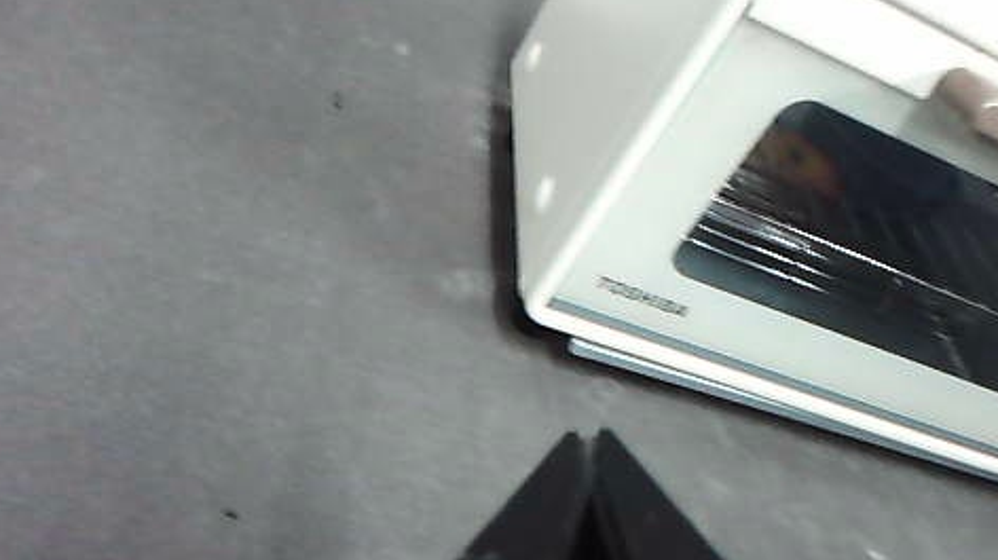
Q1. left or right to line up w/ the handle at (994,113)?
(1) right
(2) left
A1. 1

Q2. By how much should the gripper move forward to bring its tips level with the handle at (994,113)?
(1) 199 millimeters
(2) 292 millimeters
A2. 1

